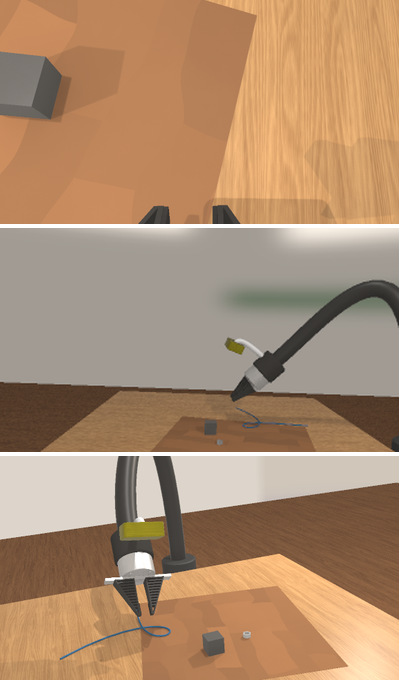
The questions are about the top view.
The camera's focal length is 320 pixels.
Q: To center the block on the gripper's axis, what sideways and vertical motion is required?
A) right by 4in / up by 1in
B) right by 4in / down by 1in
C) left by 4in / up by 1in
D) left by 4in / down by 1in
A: C
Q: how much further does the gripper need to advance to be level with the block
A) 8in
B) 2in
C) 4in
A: B
